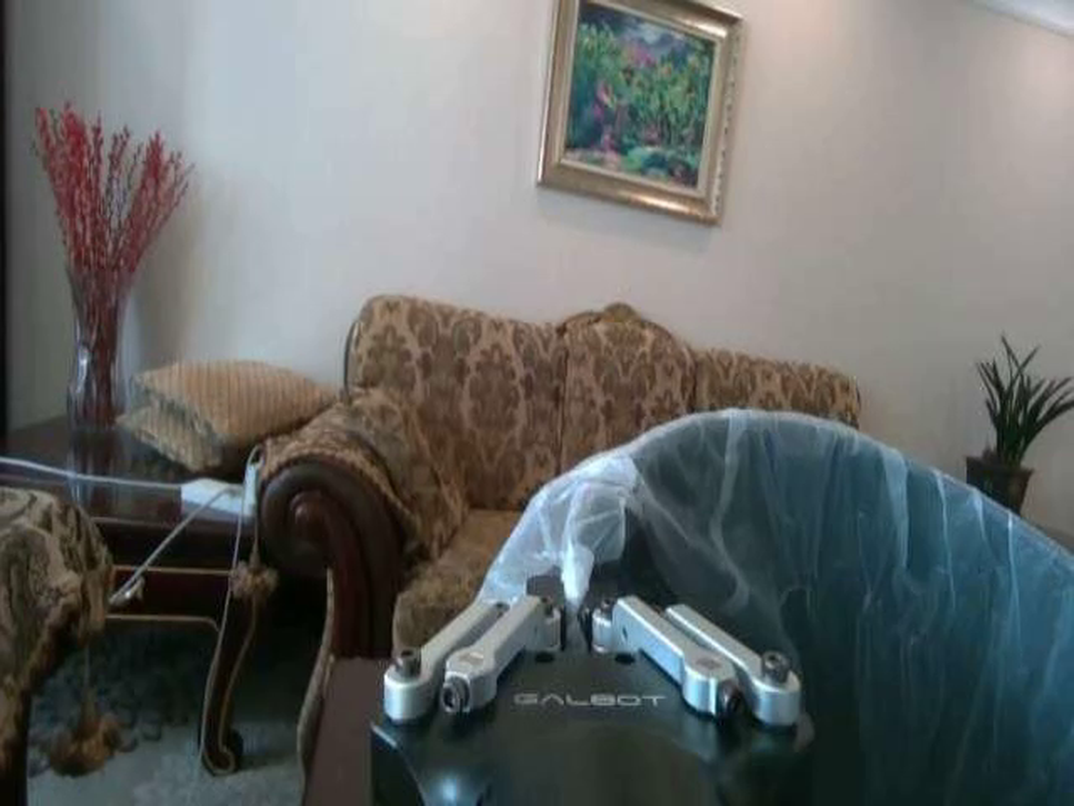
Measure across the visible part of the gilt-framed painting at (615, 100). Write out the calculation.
True size ≈ 80.0 cm
Edges: (548, 93), (730, 114)
Size in pixels = √((730 - 548)² + (114 - 93)²) = 183 px
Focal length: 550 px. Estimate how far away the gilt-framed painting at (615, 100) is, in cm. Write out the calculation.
Depth = focal length · true size / size in pixels = 550 · 80.0 / 183 = 240.4 cm
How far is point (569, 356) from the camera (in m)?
2.065
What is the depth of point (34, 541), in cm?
74.5
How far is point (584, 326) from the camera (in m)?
2.124
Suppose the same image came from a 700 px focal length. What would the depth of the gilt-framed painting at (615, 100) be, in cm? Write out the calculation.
Depth = focal length · true size / size in pixels = 700 · 80.0 / 183 = 306.0 cm
